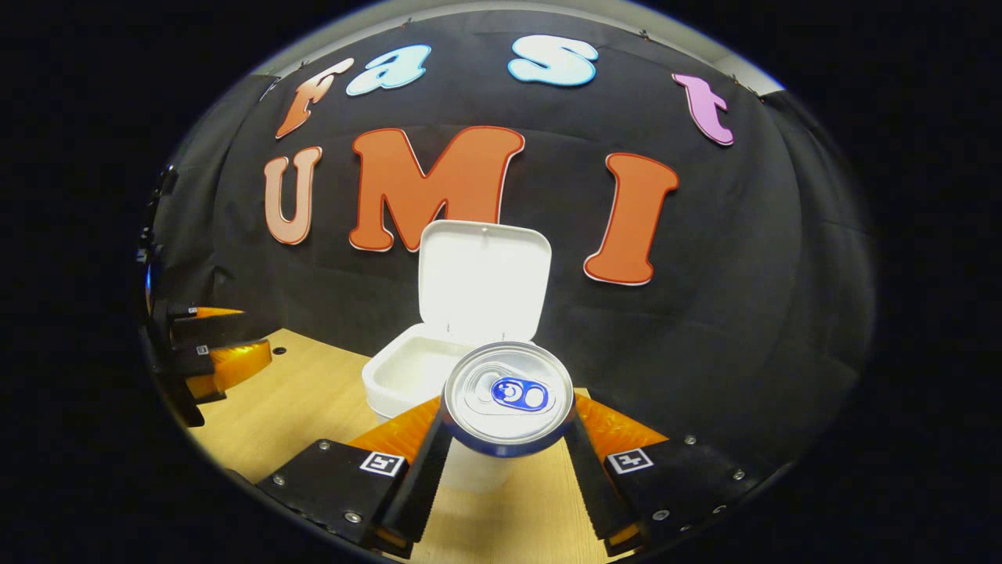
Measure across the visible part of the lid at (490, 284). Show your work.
Physical size ≈ 18.8 cm
Edge pixels: (419, 276), (545, 291)
Apparent size = √((545 − 419)² + (291 − 276)²) = 127 px
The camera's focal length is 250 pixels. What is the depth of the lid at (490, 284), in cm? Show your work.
Depth = focal length × physical size / apparent size = 250 × 18.8 / 127 = 37.0 cm
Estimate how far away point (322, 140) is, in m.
0.366
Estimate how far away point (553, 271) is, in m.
0.476
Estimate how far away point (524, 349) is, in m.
0.121
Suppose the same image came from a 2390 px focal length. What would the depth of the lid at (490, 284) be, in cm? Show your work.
Depth = focal length × physical size / apparent size = 2390 × 18.8 / 127 = 353.8 cm
